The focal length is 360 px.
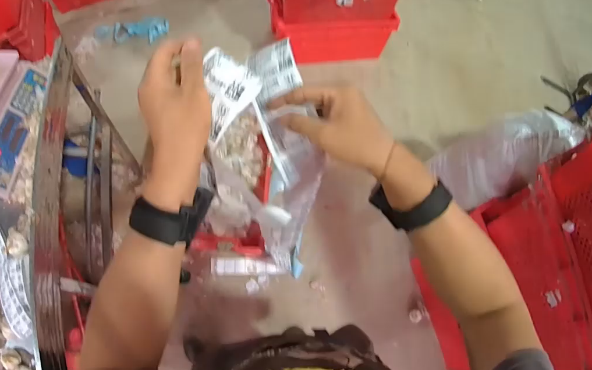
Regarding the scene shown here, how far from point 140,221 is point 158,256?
0.116ft

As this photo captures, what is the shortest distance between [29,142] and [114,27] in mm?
1391

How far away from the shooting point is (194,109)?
29.7cm

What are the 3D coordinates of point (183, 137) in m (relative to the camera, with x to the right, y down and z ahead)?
(-0.096, -0.041, 0.295)

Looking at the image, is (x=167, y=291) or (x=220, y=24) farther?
(x=220, y=24)

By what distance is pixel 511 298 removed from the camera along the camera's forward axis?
0.980ft

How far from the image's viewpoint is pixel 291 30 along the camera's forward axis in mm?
1542

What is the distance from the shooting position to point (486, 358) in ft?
0.92

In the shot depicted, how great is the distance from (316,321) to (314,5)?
132.6 centimetres

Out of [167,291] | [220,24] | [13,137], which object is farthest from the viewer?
[220,24]

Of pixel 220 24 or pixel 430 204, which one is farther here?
pixel 220 24

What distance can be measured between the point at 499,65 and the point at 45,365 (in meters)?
2.69

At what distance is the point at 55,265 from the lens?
24.96 inches

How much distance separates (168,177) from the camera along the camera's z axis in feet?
0.97

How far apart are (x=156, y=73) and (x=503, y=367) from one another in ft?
1.37

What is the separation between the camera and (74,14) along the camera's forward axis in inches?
68.13

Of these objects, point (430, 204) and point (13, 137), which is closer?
point (430, 204)

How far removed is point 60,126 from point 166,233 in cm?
64.5

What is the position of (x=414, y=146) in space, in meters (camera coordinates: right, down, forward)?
(0.582, -0.182, 1.687)

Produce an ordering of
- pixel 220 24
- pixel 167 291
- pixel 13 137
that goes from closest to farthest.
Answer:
pixel 167 291 < pixel 13 137 < pixel 220 24

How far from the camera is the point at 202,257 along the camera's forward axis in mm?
1406

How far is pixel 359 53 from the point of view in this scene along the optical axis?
185.1cm

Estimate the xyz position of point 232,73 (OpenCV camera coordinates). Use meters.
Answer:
(-0.057, -0.102, 0.312)
